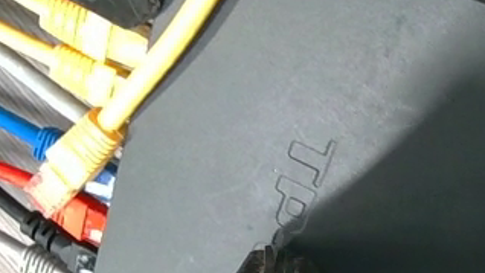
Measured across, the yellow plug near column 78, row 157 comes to 1.4 centimeters.
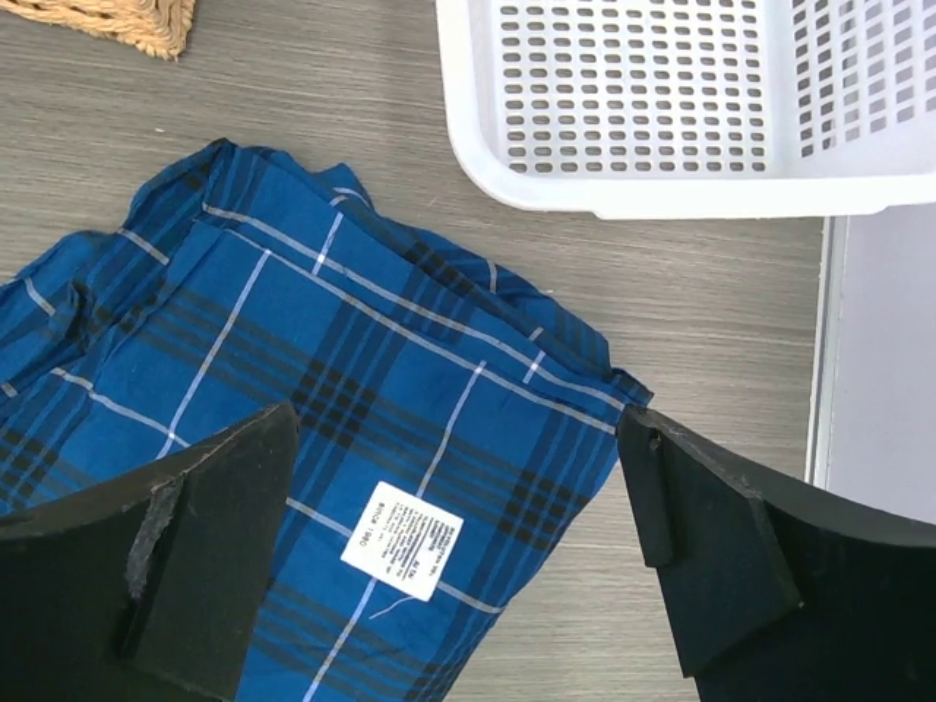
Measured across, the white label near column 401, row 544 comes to 5.1 centimeters.
